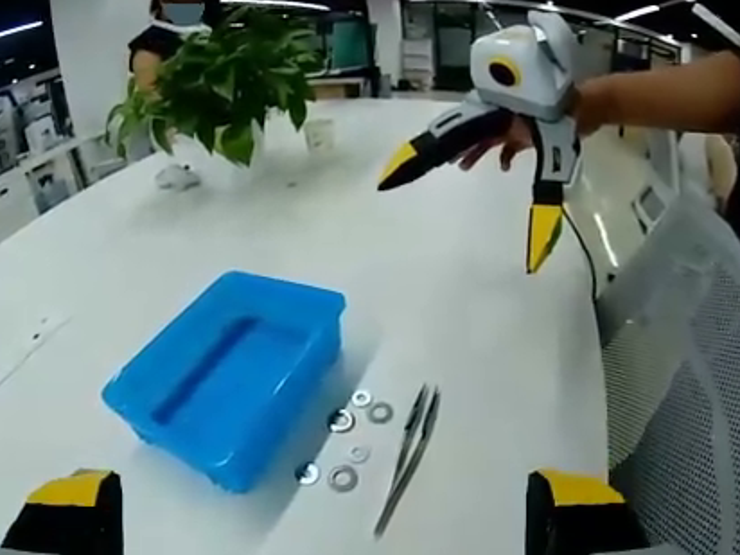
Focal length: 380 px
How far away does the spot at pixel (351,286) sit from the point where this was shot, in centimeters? 39.8 cm
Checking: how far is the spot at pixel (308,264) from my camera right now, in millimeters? 435 mm
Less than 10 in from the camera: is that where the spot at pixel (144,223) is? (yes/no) no
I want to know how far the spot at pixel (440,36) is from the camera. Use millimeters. 5190 mm
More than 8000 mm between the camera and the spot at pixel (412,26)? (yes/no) no
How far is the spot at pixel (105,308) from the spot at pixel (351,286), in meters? 0.298 m
